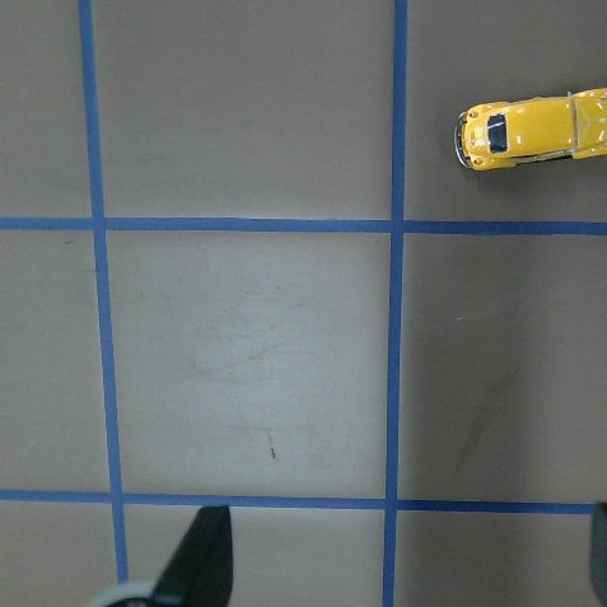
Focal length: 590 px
For alignment with the car at x=498, y=135, would you move the gripper left or right? Format: JSON
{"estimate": "right"}
Tell me whether the hand should shift up or down, as the wrist camera sees it, to point at the car at x=498, y=135. Format: JSON
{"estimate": "up"}
In the approach direction, what's the distance between the fingertips and the car at x=498, y=135, in m? Format: JSON
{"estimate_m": 0.276}
